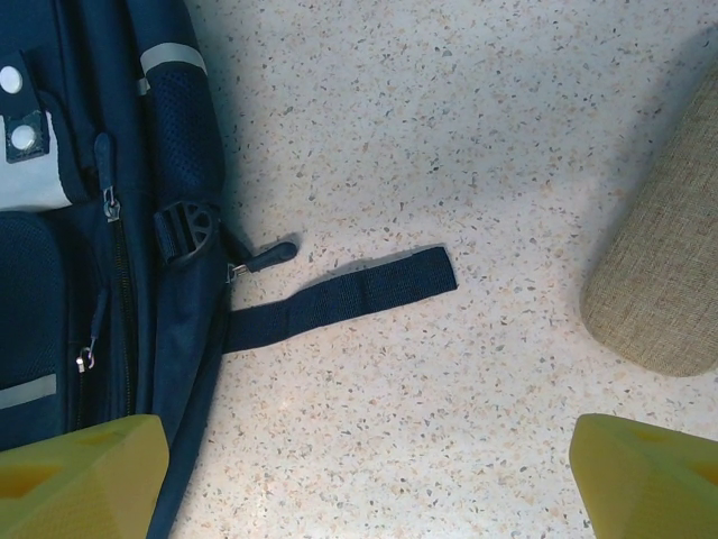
Q: Sweeping the gripper from the image's right edge toward its left edge, which object does it meet first, the loose navy strap at (x=348, y=294) or the beige woven pouch at (x=662, y=258)? Return JSON.
A: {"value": "the beige woven pouch"}
Q: To slide the beige woven pouch at (x=662, y=258) horizontally in the image until it touches the loose navy strap at (x=348, y=294), which way does the beige woven pouch at (x=662, y=258) move, left or right? Return JSON.
A: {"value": "left"}
Q: Would the NumPy slice img[:, :img.shape[1] // 2] include the part of the backpack at (x=67, y=225)? Return JSON.
A: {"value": "yes"}
Q: To reach the backpack at (x=67, y=225) from the image centre, should the gripper move away from or towards the image's left edge? Return JSON.
A: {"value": "towards"}
